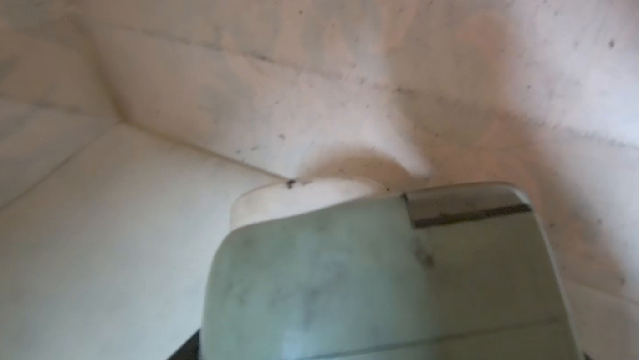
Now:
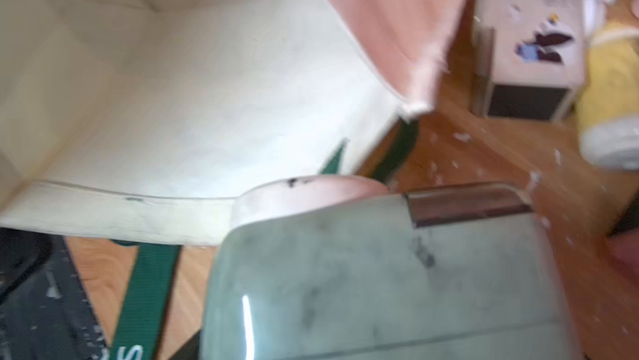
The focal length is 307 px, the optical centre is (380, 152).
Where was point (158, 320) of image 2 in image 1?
out of view
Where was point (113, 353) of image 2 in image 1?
out of view
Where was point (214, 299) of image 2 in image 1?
moved
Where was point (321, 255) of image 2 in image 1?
moved
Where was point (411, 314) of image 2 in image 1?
moved
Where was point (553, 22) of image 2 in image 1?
out of view
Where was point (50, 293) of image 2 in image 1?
out of view
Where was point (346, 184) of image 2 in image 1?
moved
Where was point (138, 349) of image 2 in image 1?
out of view
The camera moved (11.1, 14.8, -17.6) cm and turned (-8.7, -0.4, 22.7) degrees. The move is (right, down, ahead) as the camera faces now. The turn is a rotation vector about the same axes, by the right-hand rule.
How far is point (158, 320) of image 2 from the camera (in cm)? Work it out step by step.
Same point in image 1: out of view, so can't triangulate
Depth ≈ 21.9 cm
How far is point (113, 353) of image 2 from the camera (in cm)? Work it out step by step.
Same point in image 1: out of view, so can't triangulate
Depth ≈ 21.7 cm
